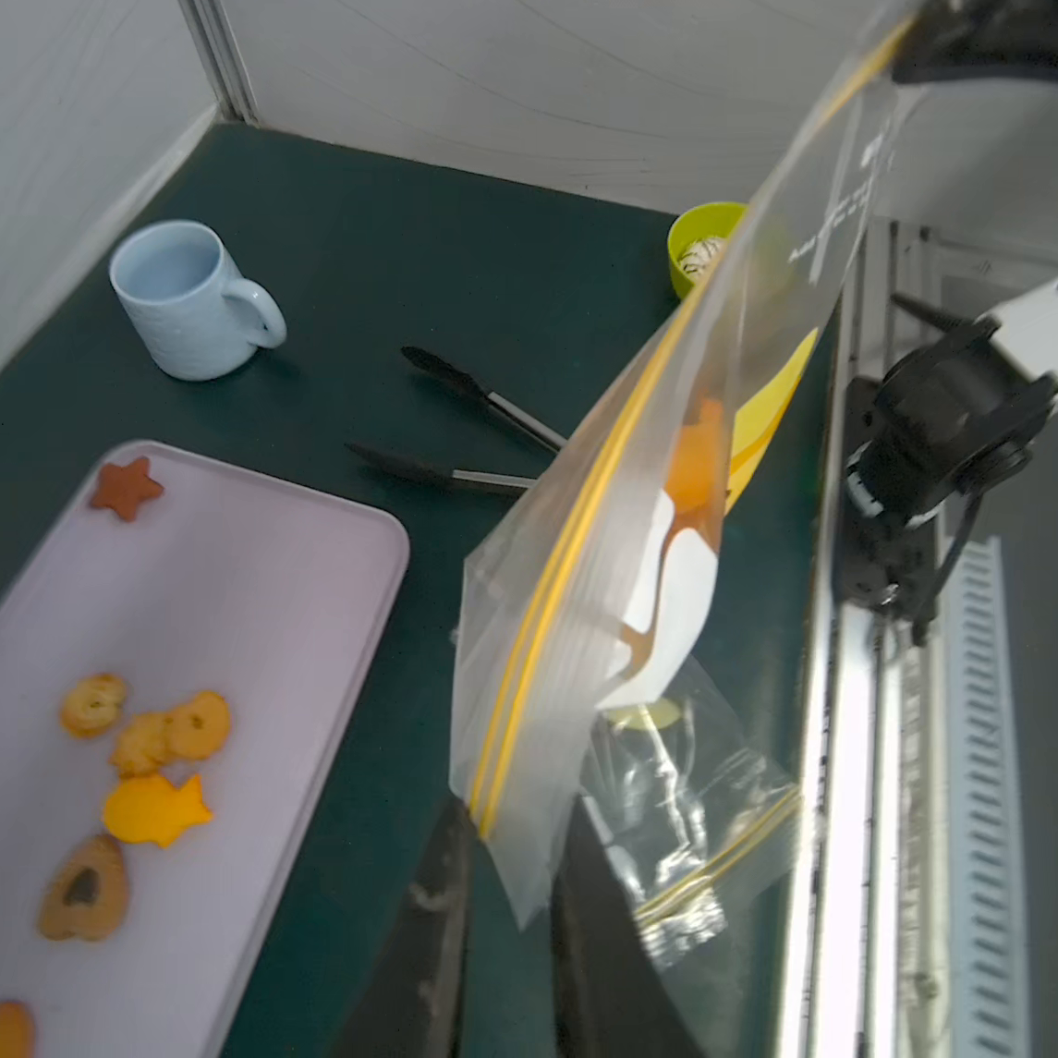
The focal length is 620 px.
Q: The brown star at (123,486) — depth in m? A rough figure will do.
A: About 0.49 m.
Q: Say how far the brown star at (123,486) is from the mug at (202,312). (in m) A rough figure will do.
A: roughly 0.14 m
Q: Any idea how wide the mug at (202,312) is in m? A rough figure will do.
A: 0.09 m
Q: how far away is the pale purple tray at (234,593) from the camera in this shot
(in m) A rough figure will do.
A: About 0.46 m.
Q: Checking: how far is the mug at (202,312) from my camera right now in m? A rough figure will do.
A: I'd estimate 0.50 m.
